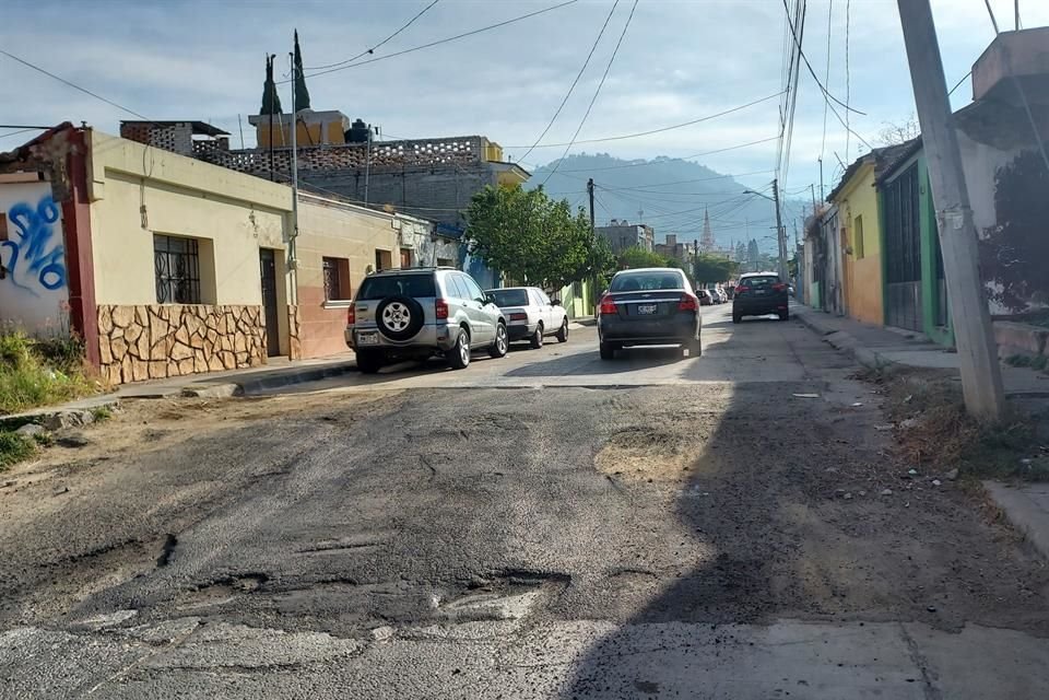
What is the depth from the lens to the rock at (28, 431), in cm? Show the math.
Edges: (15, 430), (45, 430)
Physical size across the line of sight ≈ 28.7 cm
Size in pixels = 45 − 15 = 30 px
Focal length ≈ 870 px
Distance = focal length × physical size / size in pixels = 870 × 28.7 / 30 = 832.3 cm
